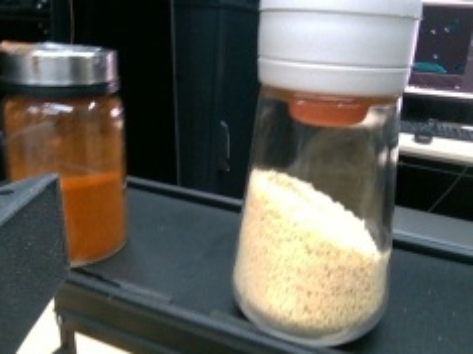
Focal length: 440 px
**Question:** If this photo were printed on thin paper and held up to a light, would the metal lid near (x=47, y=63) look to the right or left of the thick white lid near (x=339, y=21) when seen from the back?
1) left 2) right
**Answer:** 2

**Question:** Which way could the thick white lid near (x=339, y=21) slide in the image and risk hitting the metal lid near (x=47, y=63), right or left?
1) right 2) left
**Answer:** 2

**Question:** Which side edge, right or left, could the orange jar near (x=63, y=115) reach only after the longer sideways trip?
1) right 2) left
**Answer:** 1

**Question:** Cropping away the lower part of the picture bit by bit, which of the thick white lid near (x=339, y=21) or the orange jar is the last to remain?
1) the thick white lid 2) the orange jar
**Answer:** 1

